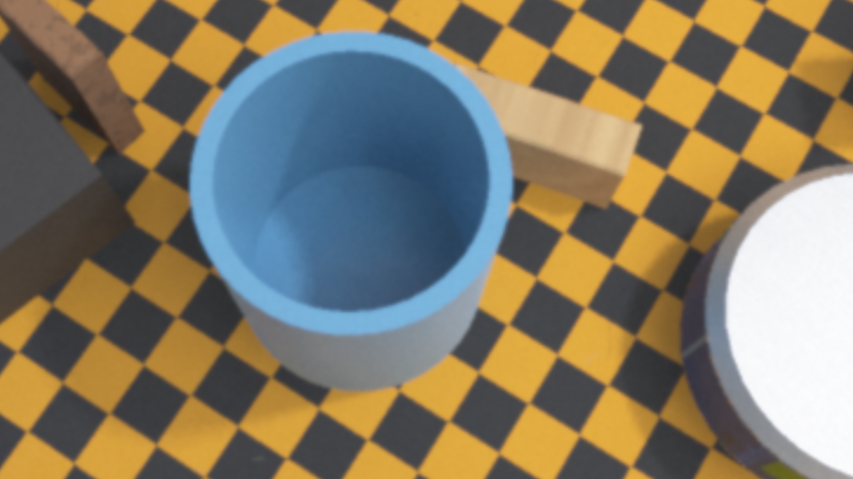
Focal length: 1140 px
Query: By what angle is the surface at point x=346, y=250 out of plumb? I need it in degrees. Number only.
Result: 90
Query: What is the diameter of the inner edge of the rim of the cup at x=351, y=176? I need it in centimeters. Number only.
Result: 5.9
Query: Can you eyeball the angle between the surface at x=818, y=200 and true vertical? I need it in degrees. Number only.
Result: 90
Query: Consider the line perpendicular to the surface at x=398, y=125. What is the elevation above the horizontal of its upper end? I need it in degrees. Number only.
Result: 0
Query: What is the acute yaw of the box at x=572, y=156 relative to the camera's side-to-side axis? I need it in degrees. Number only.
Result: 20
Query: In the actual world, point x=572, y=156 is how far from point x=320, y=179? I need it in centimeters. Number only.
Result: 7.1
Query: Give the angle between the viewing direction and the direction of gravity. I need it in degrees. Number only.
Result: 17
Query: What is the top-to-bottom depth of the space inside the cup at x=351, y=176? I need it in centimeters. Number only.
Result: 7.3
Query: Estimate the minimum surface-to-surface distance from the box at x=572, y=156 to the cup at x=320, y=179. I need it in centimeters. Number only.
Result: 0.7
